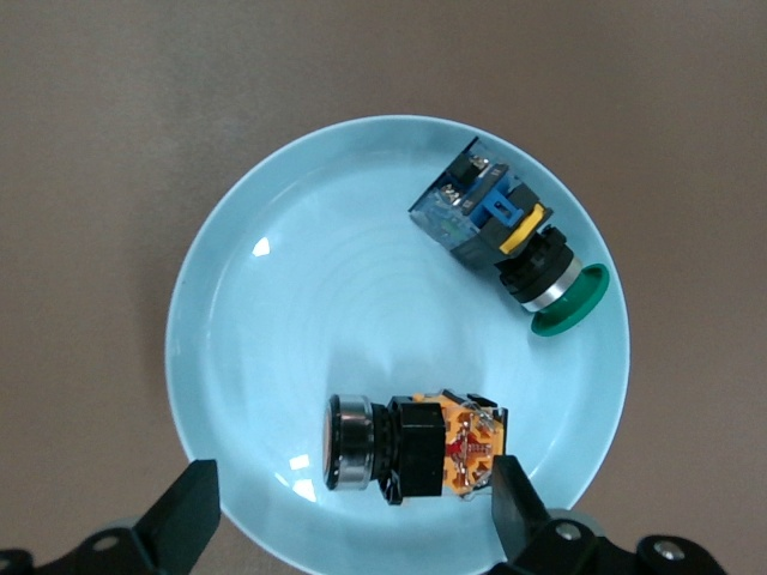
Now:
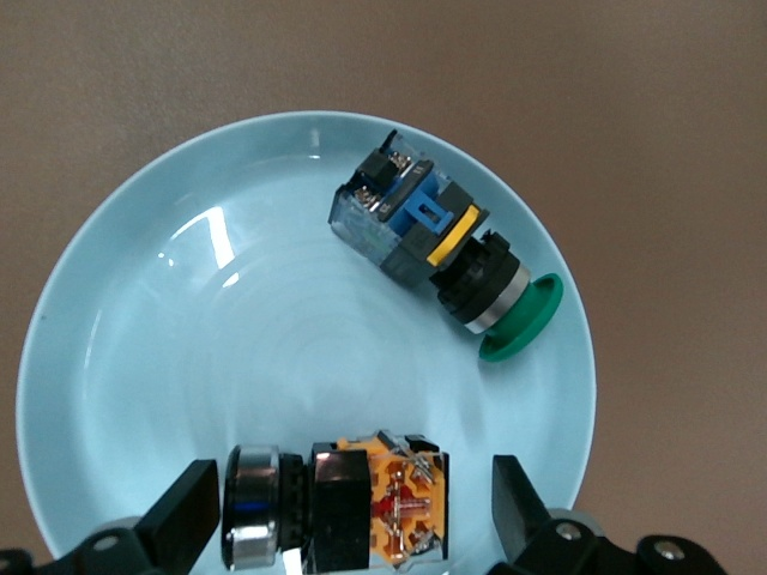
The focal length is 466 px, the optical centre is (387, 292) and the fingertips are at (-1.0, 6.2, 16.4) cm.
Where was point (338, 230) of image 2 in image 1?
[416, 217]
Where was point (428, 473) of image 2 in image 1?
[490, 424]
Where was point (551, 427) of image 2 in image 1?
[588, 394]
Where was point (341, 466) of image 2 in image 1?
[420, 415]
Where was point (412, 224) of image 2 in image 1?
[488, 218]
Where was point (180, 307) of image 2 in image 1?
[283, 278]
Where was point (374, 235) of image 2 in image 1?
[453, 225]
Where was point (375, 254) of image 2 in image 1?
[449, 240]
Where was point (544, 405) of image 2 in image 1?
[583, 375]
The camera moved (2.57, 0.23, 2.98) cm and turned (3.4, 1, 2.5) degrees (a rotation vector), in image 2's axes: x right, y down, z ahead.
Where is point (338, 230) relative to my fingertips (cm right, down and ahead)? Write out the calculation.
Same point in image 1: (416, 217)
Lens distortion: small
Without the rotation = (416, 217) rotated by (-3.4, -1, -2.5) degrees = (405, 244)
Parallax in x = 405 − 338 = 67 px
Pixels from centre = 405 − 387 = 18 px
Depth = (focal length × move right − pixels from centre × move ahead) / parallax = (466 × 2.57 − 18 × 2.98) / 67 = (1197.62 − 53.64) / 67 = 1143.98 / 67 = 17.1 cm
Right of the camera = (x − centre x) × depth / focal length = (338 − 387) × 17.1 / 466 = -1.8 cm
Down from the camera = (y − centre y) × depth / focal length = (230 − 292) × 17.1 / 466 = -2.3 cm
From the fingertips = (right, down, depth) − fingertips = (-1.8, -2.3, 17.1) − (-1.0, 6.2, 16.4) = (-0.8, -8.5, 0.7) cm
Between the fingers? no
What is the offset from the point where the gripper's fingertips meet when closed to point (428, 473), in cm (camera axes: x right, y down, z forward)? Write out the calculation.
Same point in image 1: (490, 424)
Lens distortion: small
Without the rotation = (490, 424) rotated by (-3.4, -1, -2.5) degrees = (490, 449)
Parallax in x = 490 − 428 = 62 px
Pixels from centre = 490 − 387 = 103 px
Depth = (focal length × move right − pixels from centre × move ahead) / parallax = (466 × 2.57 − 103 × 2.98) / 62 = (1197.62 − 306.94) / 62 = 890.68 / 62 = 14.4 cm
Right of the camera = (x − centre x) × depth / focal length = (428 − 387) × 14.4 / 466 = 1.3 cm
Down from the camera = (y − centre y) × depth / focal length = (473 − 292) × 14.4 / 466 = 5.6 cm
From the fingertips = (right, down, depth) − fingertips = (1.3, 5.6, 14.4) − (-1.0, 6.2, 16.4) = (2.3, -0.6, -2.0) cm
Between the fingers? maybe
